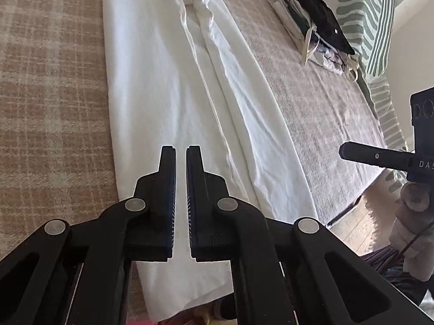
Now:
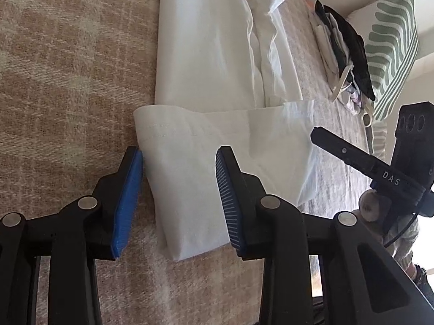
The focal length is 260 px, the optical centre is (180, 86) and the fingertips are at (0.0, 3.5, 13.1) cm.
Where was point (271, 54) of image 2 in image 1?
[212, 34]
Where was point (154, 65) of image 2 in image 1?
[104, 62]
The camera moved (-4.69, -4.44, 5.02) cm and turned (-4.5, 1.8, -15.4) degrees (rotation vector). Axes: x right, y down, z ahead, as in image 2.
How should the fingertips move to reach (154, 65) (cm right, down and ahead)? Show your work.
In image 1: (104, 62)
Lens distortion: small
With the camera's turn undone = (104, 62) rotated by (4.5, -1.8, 15.4) degrees = (106, 20)
Shift in x = 106 - 154 = -48 px
Pixels from centre = 106 - 180 = -74 px
Depth = (focal length * move right - pixels from centre * move ahead) / shift = (260 * (-4.69) - (-74) * 5.02) / (-48) = (-1219.4 - (-371.48)) / (-48) = -847.92 / (-48) = 17.7 cm
Right of the camera = (x - centre x) * depth / focal length = (154 - 180) * 17.7 / 260 = -1.8 cm
Down from the camera = (y - centre y) * depth / focal length = (65 - 86) * 17.7 / 260 = -1.4 cm
From the fingertips = (right, down, depth) - fingertips = (-1.8, -1.4, 17.7) - (0.0, 3.5, 13.1) = (-1.8, -4.9, 4.6) cm
Between the fingers? no
